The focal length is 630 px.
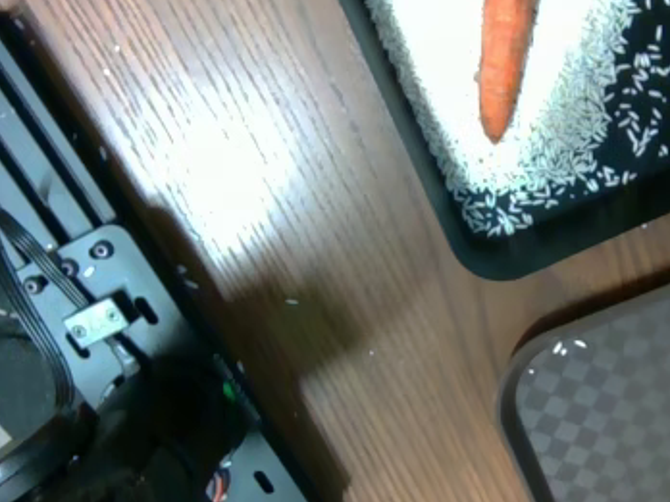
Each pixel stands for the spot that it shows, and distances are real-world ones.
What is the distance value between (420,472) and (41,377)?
20.8cm

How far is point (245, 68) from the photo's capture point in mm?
315

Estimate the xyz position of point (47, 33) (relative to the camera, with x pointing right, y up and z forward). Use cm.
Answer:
(-13.2, 10.1, 32.2)

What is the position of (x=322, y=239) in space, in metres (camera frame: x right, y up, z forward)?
(-0.005, 0.006, 0.333)

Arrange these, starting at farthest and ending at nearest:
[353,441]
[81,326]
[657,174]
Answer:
[353,441] > [81,326] > [657,174]

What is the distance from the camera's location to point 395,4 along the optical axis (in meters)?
0.294

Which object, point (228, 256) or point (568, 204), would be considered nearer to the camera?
point (568, 204)

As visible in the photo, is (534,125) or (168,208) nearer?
(534,125)

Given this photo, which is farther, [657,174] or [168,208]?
[168,208]

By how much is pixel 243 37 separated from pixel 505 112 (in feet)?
0.422

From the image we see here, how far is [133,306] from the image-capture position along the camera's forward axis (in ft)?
1.057

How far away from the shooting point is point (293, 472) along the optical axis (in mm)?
350

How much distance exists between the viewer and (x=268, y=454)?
0.342m

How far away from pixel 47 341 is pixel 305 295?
124 mm

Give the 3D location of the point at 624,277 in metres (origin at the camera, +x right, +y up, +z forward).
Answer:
(0.156, -0.014, 0.317)

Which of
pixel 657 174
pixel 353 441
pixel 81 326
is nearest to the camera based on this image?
pixel 657 174

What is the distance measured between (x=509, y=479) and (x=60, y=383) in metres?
0.247

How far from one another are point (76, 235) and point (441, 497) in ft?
0.806

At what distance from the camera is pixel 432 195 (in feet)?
1.005

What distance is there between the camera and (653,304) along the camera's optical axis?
0.316m

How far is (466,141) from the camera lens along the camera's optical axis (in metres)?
0.306

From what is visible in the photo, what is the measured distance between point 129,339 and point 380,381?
13.0 centimetres

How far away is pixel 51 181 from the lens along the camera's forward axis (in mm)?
321
